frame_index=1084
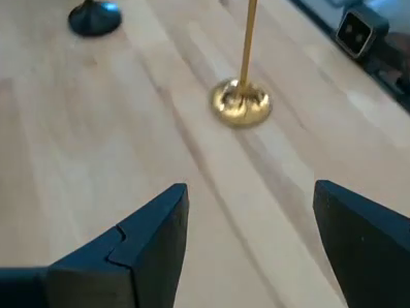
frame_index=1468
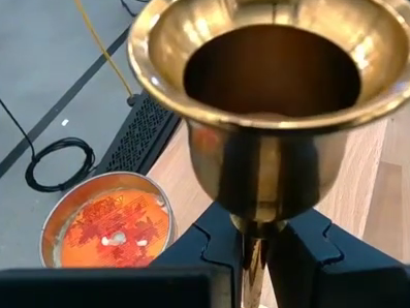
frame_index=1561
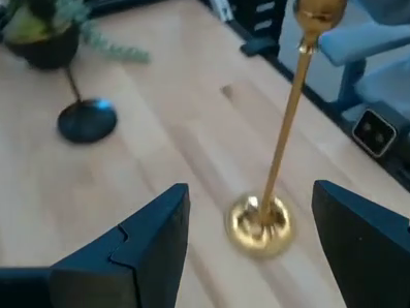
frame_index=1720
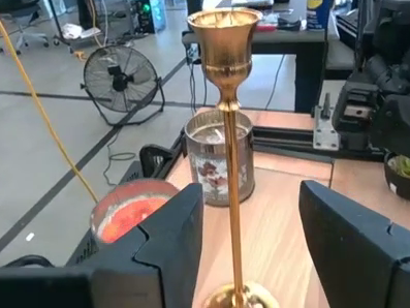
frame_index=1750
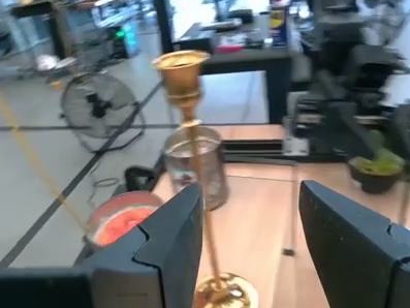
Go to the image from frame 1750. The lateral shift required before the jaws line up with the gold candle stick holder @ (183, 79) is 3.2 cm to the left.
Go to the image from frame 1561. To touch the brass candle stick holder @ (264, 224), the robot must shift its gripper 3.3 cm to the right, 12.7 cm down and 16.5 cm forward.
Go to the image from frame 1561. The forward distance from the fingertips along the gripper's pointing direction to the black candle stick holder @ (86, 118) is 27.4 cm.
